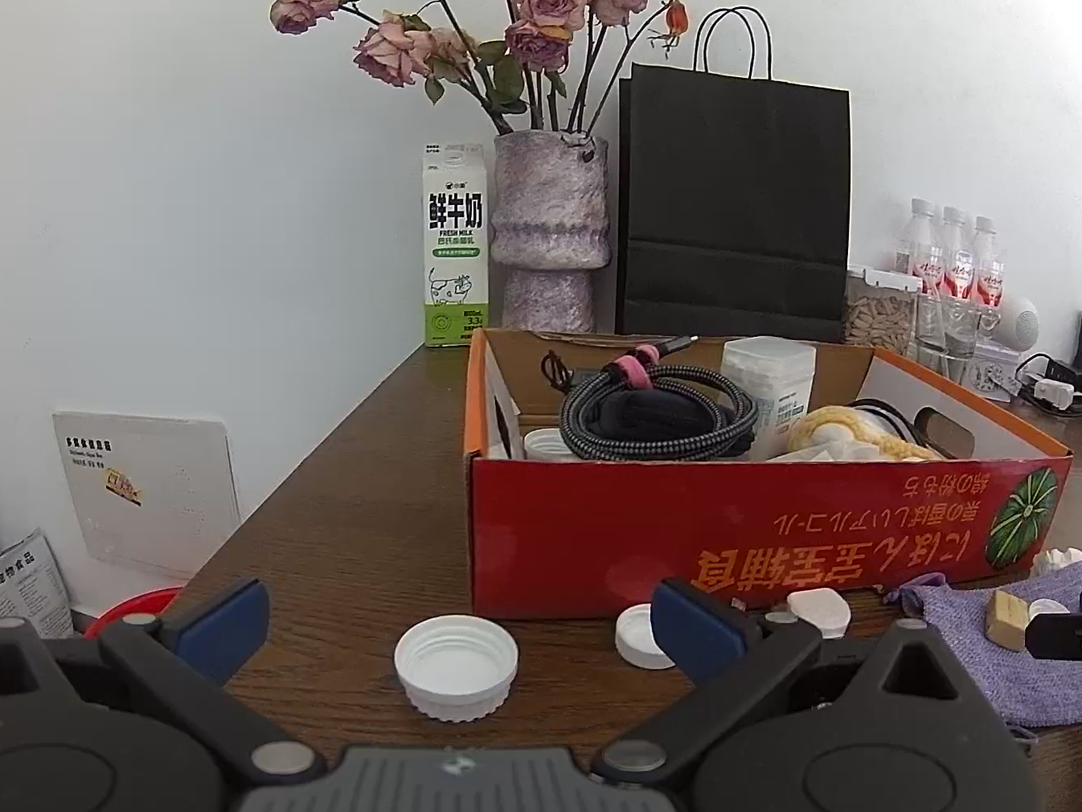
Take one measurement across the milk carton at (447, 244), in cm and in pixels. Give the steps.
Actual size ≈ 7.0 cm
Edge pixels: (424, 245), (487, 244)
Size in pixels = √((487 − 424)² + (245 − 244)²) = 63 px
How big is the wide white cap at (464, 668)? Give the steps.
Actual size ≈ 4.0 cm
Edge pixels: (395, 668), (516, 668)
Size in pixels = 516 − 395 = 121 px
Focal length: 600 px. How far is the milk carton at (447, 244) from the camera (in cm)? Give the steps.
Distance = focal length × actual size / size in pixels = 600 × 7.0 / 63 = 66.7 cm
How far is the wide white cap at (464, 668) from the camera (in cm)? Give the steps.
Distance = focal length × actual size / size in pixels = 600 × 4.0 / 121 = 19.8 cm
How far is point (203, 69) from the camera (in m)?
0.71
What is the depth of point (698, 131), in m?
0.55
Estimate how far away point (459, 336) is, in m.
0.69
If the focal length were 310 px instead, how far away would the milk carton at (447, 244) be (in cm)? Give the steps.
Distance = focal length × actual size / size in pixels = 310 × 7.0 / 63 = 34.4 cm
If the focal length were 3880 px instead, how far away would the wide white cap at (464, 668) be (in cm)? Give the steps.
Distance = focal length × actual size / size in pixels = 3880 × 4.0 / 121 = 128.3 cm
